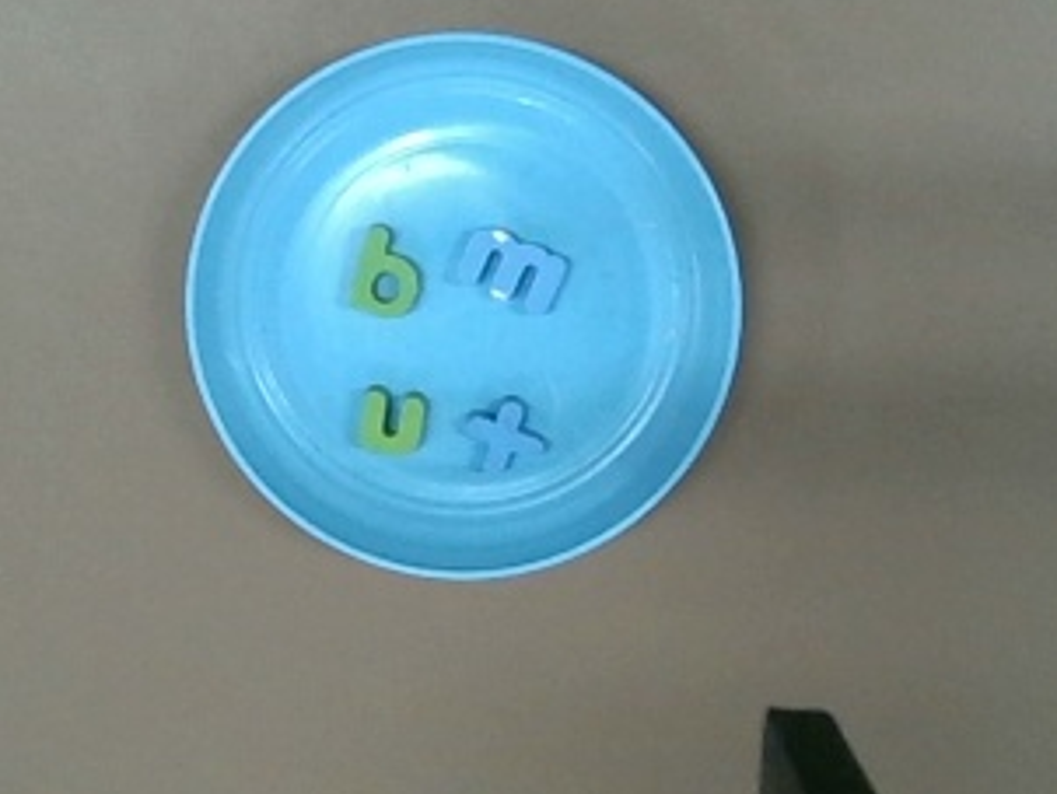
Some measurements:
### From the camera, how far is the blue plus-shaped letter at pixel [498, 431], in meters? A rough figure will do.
around 0.51 meters

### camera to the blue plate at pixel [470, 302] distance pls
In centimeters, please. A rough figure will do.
around 51 centimeters

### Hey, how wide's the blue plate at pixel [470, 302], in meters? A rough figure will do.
around 0.20 meters

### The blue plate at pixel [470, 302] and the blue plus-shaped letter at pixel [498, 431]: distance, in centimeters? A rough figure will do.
around 5 centimeters

